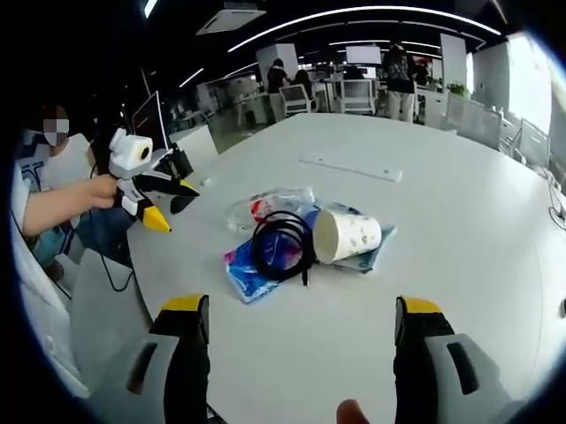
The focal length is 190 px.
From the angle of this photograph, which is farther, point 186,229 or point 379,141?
point 379,141

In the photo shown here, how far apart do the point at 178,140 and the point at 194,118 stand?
3.455m

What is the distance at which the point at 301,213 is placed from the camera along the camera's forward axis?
36.4 cm

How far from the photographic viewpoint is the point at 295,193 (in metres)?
0.326

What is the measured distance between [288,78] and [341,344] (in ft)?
11.604

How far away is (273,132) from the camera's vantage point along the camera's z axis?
857 mm

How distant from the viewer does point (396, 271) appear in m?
0.247

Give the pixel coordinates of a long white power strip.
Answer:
(351, 166)

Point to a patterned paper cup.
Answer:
(346, 234)

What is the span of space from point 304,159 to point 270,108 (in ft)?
12.578

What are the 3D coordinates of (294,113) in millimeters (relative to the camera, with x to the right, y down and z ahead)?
(-51, -1746, 2815)

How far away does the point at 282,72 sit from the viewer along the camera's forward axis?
101.28 inches

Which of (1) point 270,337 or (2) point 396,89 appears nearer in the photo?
(1) point 270,337

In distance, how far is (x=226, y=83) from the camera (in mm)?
4010

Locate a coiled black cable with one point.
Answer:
[280, 242]

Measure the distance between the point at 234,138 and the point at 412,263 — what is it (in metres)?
4.143

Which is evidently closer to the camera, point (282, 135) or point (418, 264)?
point (418, 264)

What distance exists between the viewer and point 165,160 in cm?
51.4

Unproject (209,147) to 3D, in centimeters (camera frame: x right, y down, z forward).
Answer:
(-103.9, -81.5, 189.9)

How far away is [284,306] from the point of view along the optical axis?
0.243m
